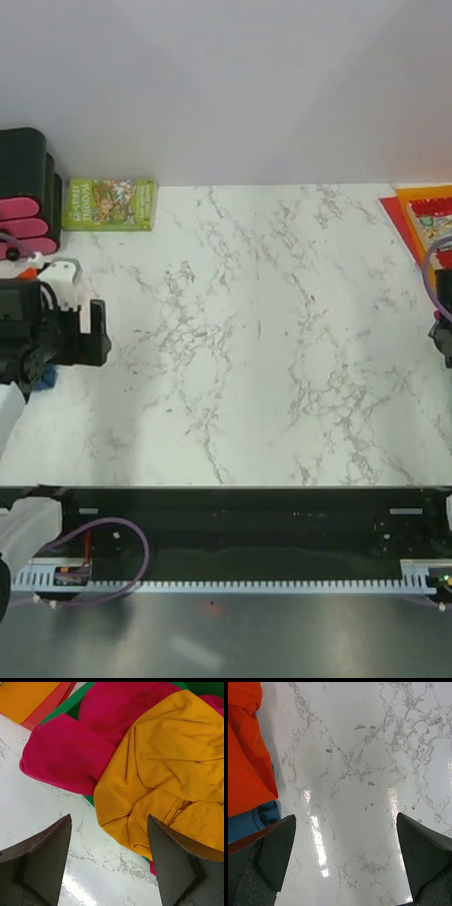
How far forward along the gripper's axis does the blue shirt at (237, 827) sit relative to the gripper's fingertips in mm? Answer in a sentence. Looking down the gripper's axis, the fingertips are behind the blue shirt at (237, 827) by 45 millimeters.
Could you tell me how far to the left or right the blue shirt at (237, 827) is from the fingers in mm? Answer in a sentence. With respect to the gripper tips, the lateral displacement of the blue shirt at (237, 827) is 150 millimeters to the left.
I want to know how far the red-orange shirt at (228, 752) is from the camera. Measure in mm. Answer in a sentence. The red-orange shirt at (228, 752) lies at roughly 211 millimeters from the camera.
In this picture, the red-orange shirt at (228, 752) is left of the gripper or right? Answer in a sentence. To line up with the red-orange shirt at (228, 752), the gripper must shift left.
